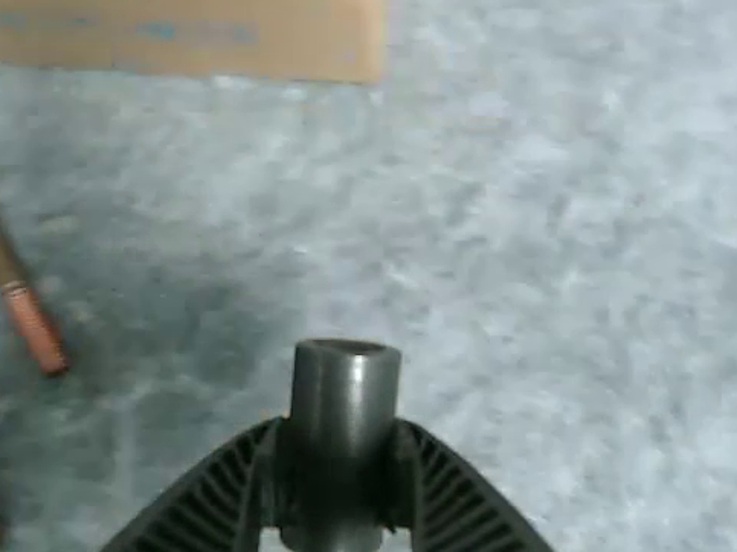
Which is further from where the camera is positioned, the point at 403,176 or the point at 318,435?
the point at 403,176

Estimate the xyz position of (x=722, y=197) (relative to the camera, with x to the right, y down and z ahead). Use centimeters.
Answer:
(10.1, -2.2, 19.9)

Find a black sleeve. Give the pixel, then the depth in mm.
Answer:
(344, 394), 120 mm

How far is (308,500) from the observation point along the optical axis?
120 mm

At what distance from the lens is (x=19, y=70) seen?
0.762ft

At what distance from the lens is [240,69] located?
21.6 cm

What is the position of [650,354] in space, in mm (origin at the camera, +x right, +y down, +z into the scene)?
(78, 22, 190)

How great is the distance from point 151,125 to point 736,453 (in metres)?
0.20

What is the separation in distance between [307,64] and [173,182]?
2.17 inches

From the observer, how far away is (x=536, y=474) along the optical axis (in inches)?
7.35

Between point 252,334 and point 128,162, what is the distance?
2.74 inches

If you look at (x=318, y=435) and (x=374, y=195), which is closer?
(x=318, y=435)

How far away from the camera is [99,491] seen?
0.649ft

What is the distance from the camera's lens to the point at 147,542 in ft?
0.29

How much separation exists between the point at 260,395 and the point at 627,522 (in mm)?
107

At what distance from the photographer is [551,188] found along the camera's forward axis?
20.4 cm

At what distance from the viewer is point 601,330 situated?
0.634 ft

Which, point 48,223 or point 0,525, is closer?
point 0,525
